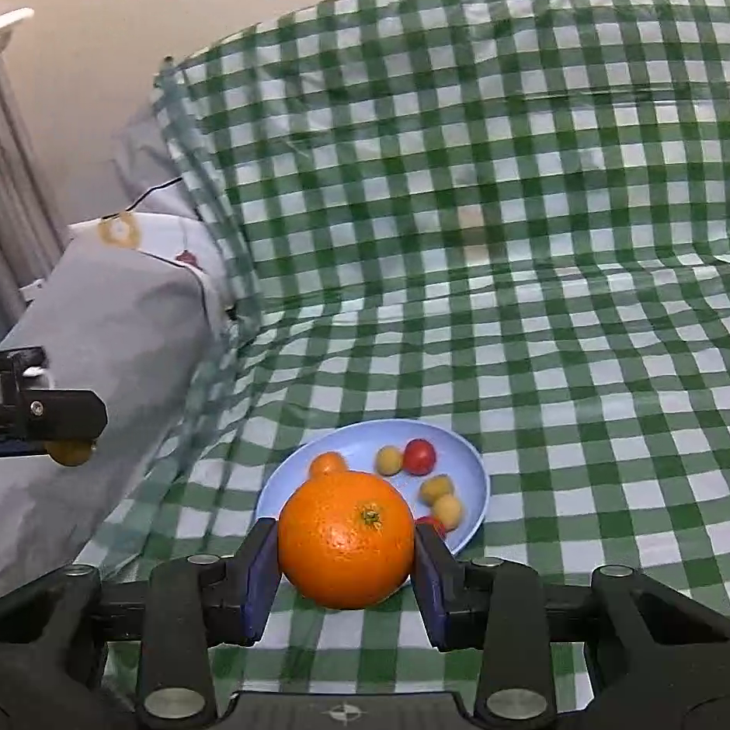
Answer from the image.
**Question:** which direction does the red tomato-like fruit at (418,454) need to be dragged to reach the checked cloth at (643,227), right or left?
**Answer:** right

**Question:** Toward the red tomato-like fruit at (418,454) in the image: is the checked cloth at (643,227) moved up or down?
**Answer:** down

**Question:** i need to know: does the checked cloth at (643,227) go farther from the camera or closer to the camera when it's moved to the orange at (345,528)?
**Answer:** closer

**Question:** which way does the orange at (345,528) need to move to get to the checked cloth at (643,227)? left or right?
**Answer:** right

**Question:** For a robot that picked up the checked cloth at (643,227), which way would it carry it to reach the light blue plate at (358,440), left or right in the frame?
**Answer:** left

**Question:** does moving the orange at (345,528) to the light blue plate at (358,440) mean bringing it closer to the camera or farther from the camera?
**Answer:** farther

